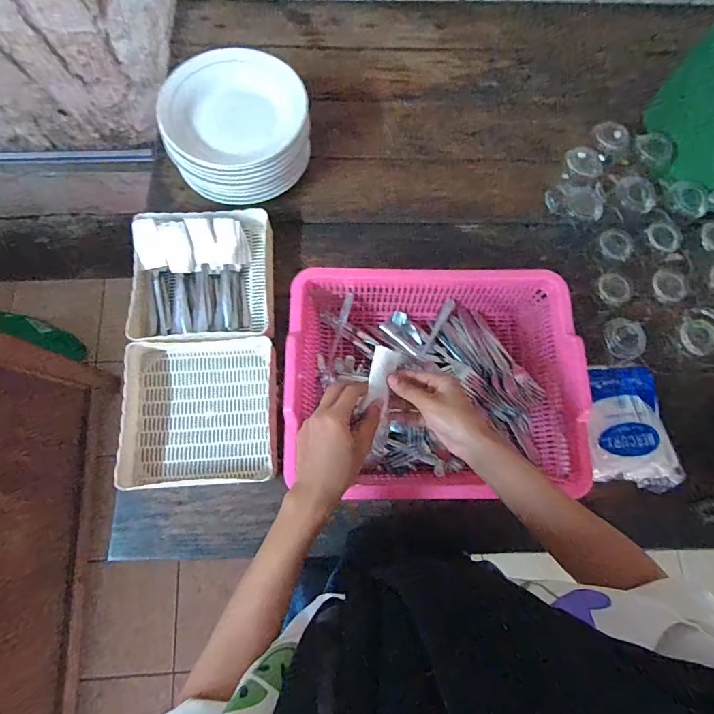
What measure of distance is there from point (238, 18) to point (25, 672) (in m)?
1.477

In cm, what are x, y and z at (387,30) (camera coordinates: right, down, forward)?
(6.2, -66.5, 86.8)

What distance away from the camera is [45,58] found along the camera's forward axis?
1059mm

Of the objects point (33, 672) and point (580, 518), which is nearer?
point (580, 518)

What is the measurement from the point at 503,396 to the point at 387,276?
245 mm

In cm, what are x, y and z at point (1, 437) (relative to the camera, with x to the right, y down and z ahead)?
(-77.1, 17.5, 92.4)

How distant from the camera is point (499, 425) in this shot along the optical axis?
640 mm

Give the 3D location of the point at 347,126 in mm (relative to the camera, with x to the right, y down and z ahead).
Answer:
(-19, -437, 807)

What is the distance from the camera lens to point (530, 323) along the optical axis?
0.662m

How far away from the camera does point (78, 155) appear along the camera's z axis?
4.451 ft

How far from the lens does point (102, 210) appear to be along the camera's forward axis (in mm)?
1476

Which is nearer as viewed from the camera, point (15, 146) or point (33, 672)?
point (33, 672)

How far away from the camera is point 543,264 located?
0.756 m

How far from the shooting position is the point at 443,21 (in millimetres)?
859

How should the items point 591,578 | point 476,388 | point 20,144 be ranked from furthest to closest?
point 20,144
point 476,388
point 591,578

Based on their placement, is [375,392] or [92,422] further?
[92,422]

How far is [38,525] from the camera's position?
100.6 centimetres

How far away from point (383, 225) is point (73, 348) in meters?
1.141

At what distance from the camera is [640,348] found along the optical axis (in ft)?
2.068

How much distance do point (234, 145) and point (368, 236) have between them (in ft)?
0.857

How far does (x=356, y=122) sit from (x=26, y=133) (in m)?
1.112

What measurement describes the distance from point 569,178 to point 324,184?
16.66 inches

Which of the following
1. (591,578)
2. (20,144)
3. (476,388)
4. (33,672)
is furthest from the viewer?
(20,144)
